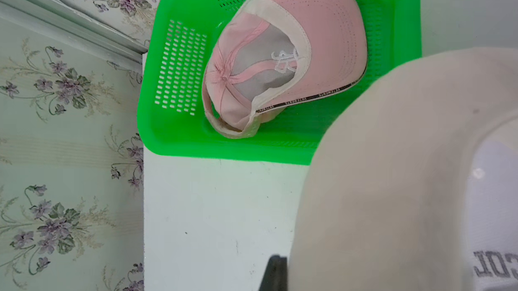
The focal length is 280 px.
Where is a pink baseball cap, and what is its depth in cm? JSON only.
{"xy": [288, 54], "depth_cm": 41.1}
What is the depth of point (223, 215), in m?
0.421
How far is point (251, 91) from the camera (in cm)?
41.4
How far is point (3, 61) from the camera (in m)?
0.419
